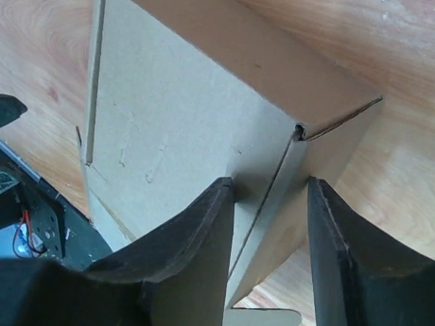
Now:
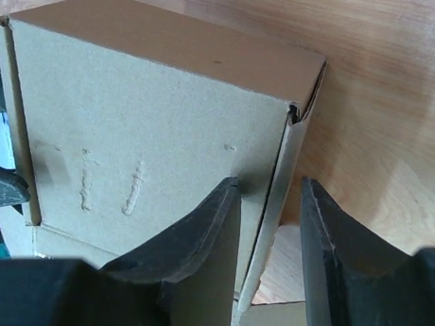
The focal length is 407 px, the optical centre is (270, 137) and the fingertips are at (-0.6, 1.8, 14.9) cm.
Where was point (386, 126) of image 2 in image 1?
out of view
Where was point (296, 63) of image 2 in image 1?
[339, 89]
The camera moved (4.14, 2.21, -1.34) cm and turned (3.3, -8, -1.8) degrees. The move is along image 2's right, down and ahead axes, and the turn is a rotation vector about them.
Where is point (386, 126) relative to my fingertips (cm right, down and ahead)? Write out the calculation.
Same point in image 1: out of view, so can't triangulate
Depth ≈ 16.1 cm
Right of the camera = (x - centre x) · depth / focal length = (386 - 270) · 16.1 / 407 = 4.6 cm
Down from the camera = (y - centre y) · depth / focal length = (126 - 137) · 16.1 / 407 = -0.4 cm
From the fingertips = (right, down, depth) - fingertips = (4.6, -0.4, 16.1) - (-0.6, 1.8, 14.9) = (5.2, -2.2, 1.2) cm
If I closed now, would that point be between the fingertips? no
